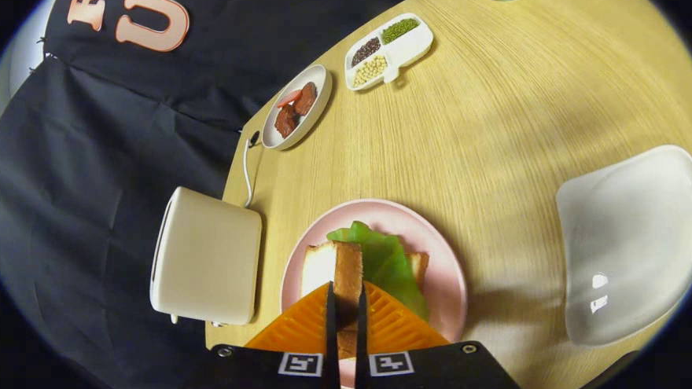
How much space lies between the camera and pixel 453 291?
0.510ft

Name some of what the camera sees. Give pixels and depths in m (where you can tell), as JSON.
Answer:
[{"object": "cream toaster", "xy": [206, 256], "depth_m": 0.313}, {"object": "wooden table", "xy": [513, 115], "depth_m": 0.176}, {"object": "white tray", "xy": [631, 241]}, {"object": "white cord", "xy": [248, 170]}, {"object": "pink plate", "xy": [447, 281], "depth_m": 0.163}, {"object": "leafy greens", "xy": [388, 261], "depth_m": 0.189}]

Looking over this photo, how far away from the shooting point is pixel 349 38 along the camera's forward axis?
470mm

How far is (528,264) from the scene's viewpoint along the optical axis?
0.446 feet

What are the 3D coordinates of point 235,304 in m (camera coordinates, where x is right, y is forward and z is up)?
(-0.159, 0.319, -0.186)

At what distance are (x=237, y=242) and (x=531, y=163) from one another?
377 mm

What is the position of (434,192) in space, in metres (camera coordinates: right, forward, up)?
(0.076, 0.214, 0.002)

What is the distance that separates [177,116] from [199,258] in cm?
88.1

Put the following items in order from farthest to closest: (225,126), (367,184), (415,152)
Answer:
(225,126), (367,184), (415,152)

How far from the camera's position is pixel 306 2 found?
0.458m

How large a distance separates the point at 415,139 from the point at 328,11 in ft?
1.731

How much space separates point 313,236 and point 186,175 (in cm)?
89.8

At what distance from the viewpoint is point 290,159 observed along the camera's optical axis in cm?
43.2

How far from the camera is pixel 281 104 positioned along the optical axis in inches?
18.52

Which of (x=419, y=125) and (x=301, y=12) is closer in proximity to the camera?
(x=419, y=125)

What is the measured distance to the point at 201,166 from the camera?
94.3 cm

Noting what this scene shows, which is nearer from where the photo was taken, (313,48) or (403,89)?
(403,89)

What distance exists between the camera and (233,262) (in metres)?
0.340
